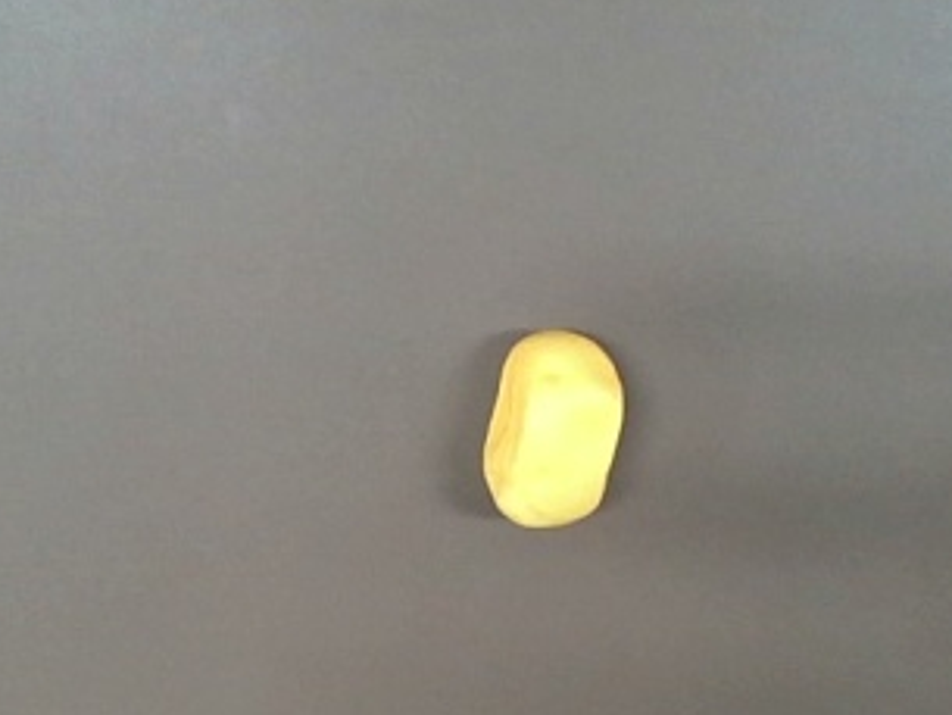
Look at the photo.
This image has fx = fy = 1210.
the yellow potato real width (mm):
57
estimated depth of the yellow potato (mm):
542
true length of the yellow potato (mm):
91
